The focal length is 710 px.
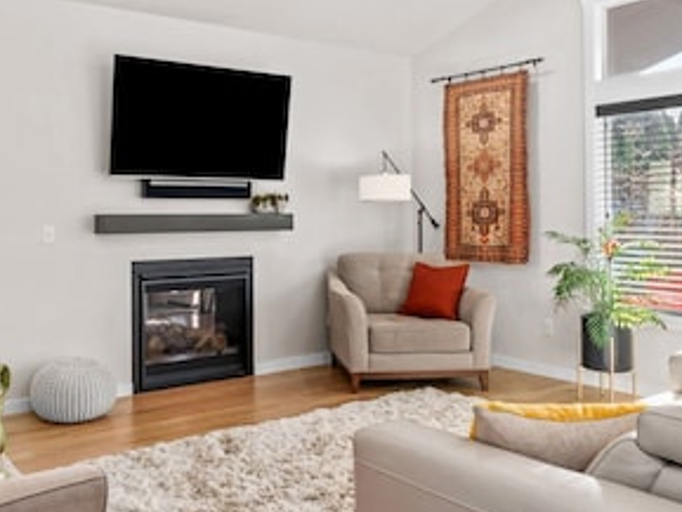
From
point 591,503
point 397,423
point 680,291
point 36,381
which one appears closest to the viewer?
point 591,503

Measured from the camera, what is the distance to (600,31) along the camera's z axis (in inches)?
201

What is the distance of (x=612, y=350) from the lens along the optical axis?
4535 millimetres

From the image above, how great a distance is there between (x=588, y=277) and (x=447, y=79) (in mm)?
2248

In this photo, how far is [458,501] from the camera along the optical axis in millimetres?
1635

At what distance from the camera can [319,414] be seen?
13.7 feet

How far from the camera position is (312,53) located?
5.61 metres

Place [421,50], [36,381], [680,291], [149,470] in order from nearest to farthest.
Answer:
[149,470]
[36,381]
[680,291]
[421,50]

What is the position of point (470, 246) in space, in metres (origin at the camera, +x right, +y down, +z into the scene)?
(1.00, -0.08, 5.81)

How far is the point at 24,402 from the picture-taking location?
163 inches

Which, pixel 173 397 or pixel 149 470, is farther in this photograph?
pixel 173 397

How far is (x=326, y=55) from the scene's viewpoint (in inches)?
224

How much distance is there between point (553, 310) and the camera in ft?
17.5

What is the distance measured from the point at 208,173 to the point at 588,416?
143 inches

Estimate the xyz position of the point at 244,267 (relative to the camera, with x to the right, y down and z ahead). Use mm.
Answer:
(-727, 84, 5190)

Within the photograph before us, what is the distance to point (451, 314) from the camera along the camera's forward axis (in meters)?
5.12

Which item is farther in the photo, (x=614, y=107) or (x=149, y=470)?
(x=614, y=107)

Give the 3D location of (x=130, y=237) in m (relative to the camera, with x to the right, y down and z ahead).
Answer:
(-1.40, -0.13, 4.60)

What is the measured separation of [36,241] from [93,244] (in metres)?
0.37

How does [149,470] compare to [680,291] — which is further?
[680,291]

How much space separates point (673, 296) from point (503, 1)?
248cm

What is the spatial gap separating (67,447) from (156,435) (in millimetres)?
468

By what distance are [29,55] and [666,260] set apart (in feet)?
13.9
